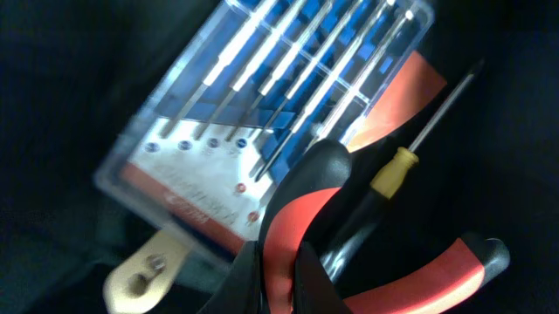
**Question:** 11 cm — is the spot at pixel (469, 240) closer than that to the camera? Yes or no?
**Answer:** Yes

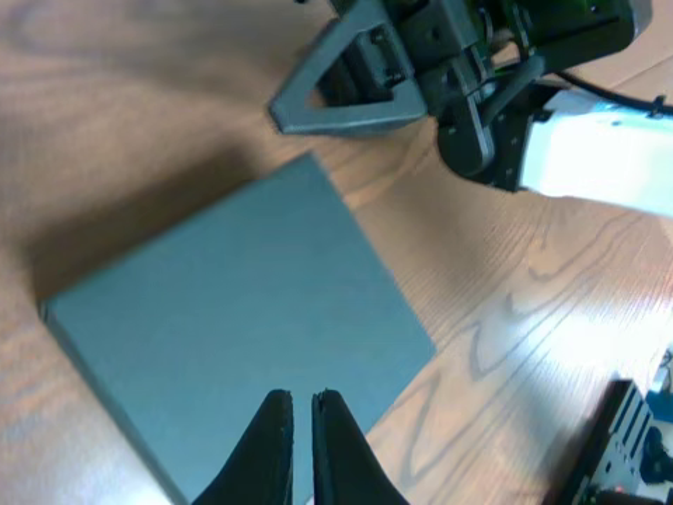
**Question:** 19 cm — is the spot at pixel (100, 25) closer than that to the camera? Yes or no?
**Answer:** No

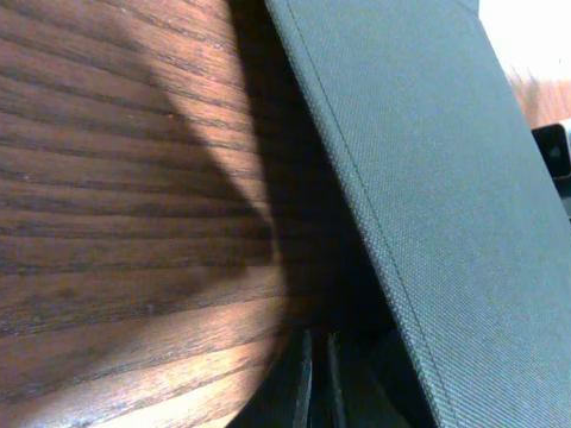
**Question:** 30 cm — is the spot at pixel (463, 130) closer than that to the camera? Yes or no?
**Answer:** Yes

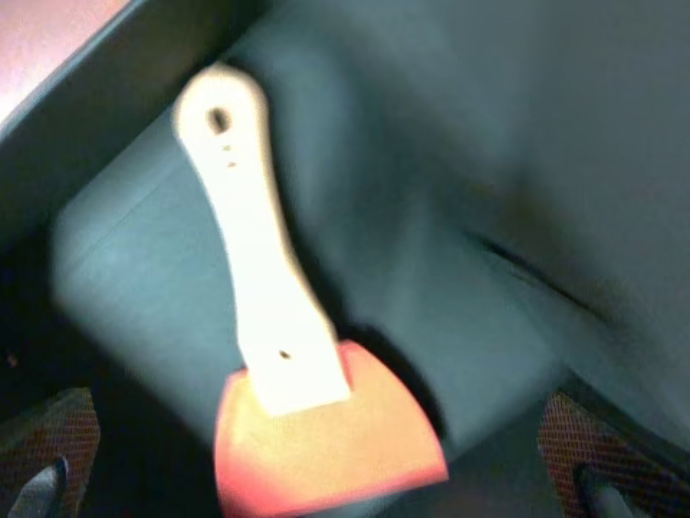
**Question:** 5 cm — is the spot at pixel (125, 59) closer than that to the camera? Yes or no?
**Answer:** No

